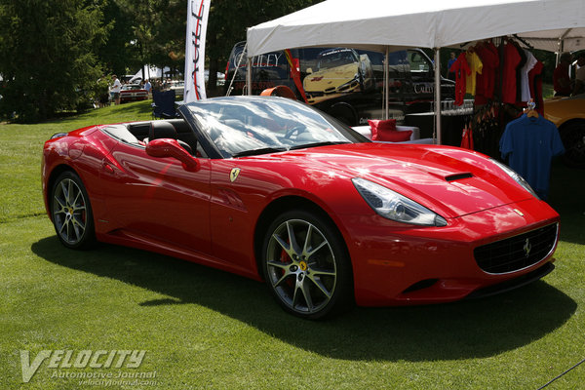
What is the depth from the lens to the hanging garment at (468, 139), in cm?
856.6
